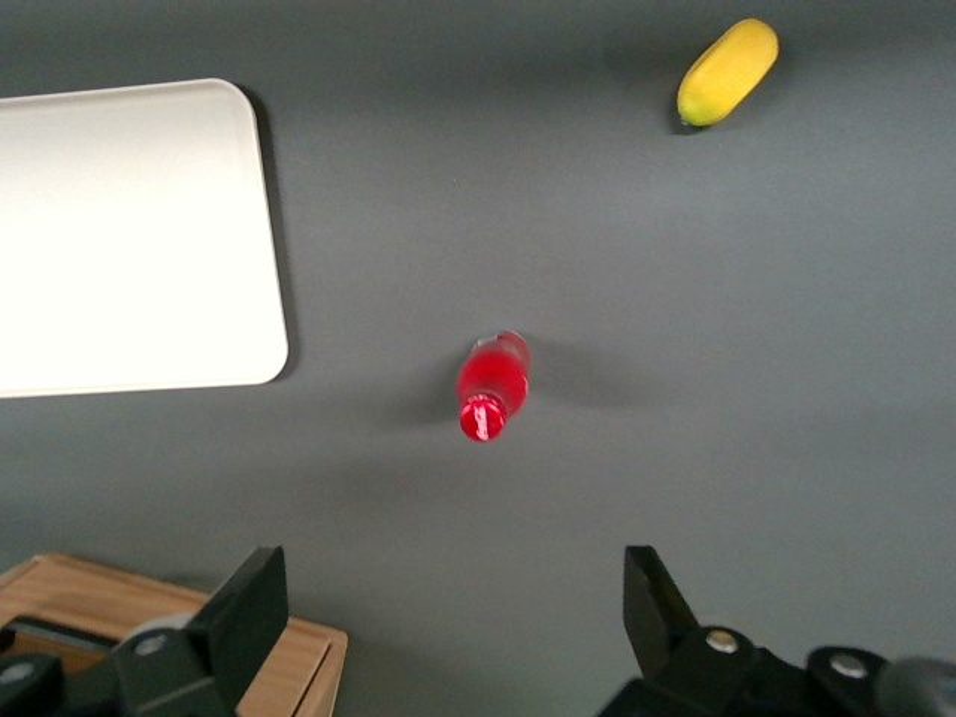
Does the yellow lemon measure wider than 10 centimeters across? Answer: no
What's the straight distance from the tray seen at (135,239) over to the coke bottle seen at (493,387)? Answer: ~38.1 centimeters
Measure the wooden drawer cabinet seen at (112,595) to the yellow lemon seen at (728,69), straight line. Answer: ~71.9 centimeters
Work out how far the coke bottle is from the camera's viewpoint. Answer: ~37.5 centimeters
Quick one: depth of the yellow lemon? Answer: ~42.2 centimeters
